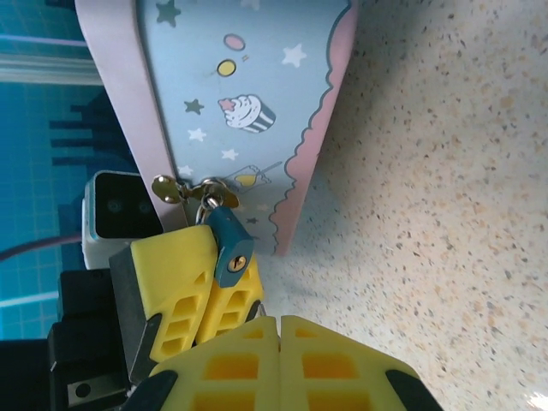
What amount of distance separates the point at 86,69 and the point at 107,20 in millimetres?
833

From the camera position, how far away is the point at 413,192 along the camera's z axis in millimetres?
165

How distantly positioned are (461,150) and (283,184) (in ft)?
0.246

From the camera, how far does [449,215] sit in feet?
0.480

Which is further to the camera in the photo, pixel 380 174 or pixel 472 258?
pixel 380 174

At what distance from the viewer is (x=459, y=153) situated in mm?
139

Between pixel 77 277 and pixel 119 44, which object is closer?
pixel 119 44

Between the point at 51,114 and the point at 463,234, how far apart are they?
2.888ft

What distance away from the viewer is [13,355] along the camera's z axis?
19.1cm

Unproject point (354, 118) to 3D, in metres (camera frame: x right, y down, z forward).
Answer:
(0.048, -0.055, 0.202)

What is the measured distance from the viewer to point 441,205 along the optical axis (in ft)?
0.491

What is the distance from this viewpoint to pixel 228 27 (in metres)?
0.092

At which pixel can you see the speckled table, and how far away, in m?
[445, 214], 0.148 m

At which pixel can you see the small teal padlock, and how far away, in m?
(229,248), 0.127 m

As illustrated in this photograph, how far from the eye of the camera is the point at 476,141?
131 mm

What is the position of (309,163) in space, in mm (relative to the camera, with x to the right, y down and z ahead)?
(14, -18, 133)

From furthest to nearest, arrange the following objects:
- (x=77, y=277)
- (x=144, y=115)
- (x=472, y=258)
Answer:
1. (x=77, y=277)
2. (x=472, y=258)
3. (x=144, y=115)

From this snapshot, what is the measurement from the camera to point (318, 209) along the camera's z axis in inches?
9.99

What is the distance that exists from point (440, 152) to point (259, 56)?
95 mm
